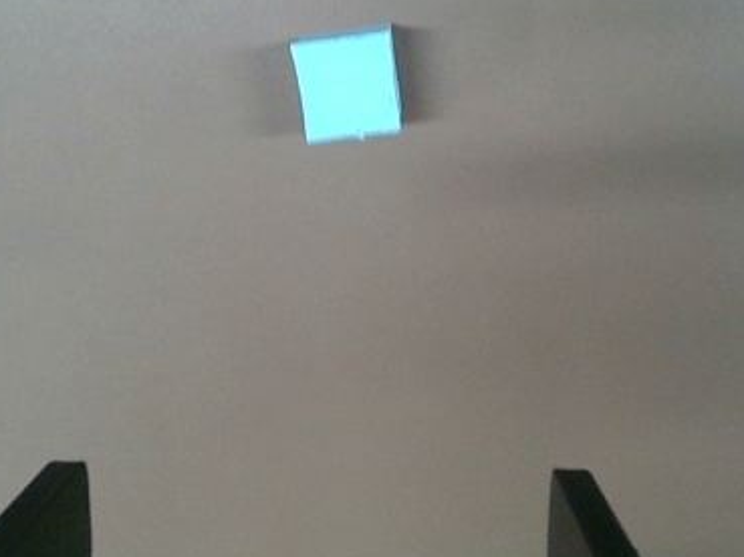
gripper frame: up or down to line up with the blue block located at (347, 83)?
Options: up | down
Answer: up
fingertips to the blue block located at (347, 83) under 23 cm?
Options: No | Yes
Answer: No
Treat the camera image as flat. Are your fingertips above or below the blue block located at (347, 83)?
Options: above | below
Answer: below
